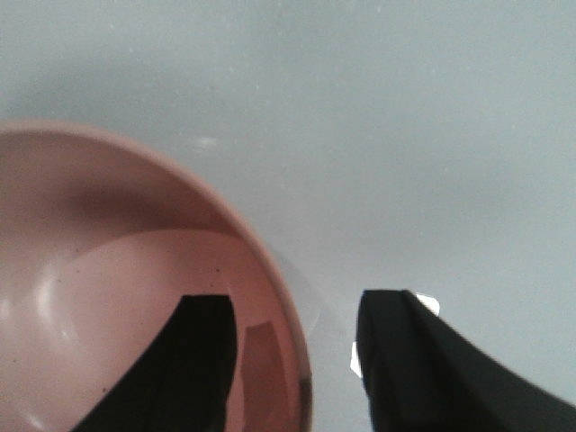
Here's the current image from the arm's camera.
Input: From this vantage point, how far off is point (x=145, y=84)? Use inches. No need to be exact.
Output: 7 in.
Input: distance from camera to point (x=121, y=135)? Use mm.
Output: Close to 172 mm.
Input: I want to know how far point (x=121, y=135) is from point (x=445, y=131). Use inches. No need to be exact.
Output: Looks like 5 in.
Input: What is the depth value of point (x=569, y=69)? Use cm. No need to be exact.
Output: About 15 cm from the camera.
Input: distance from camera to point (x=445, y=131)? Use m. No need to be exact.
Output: I'd say 0.16 m.
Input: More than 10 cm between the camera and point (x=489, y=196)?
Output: yes
